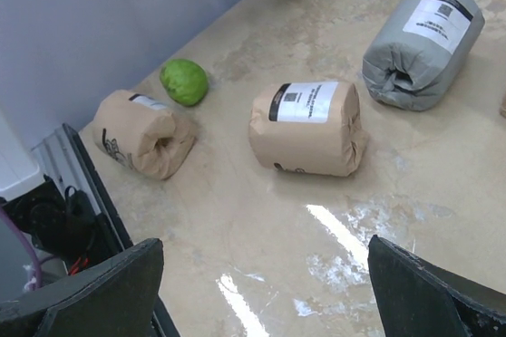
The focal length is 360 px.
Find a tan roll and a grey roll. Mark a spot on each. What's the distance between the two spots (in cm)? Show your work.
Tan roll: at (306, 126), depth ≈ 38.7 cm
Grey roll: at (422, 43), depth ≈ 38.3 cm
Offset across the image ≈ 15.4 cm
Depth offset = 38.7 - 38.3 = 0.4 cm
Distance = √(offset across the image² + depth offset²) = √(15.4² + 0.4²) = 15.4 cm
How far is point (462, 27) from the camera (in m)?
0.394
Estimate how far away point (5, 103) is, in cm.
62.8
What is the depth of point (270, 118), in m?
0.403
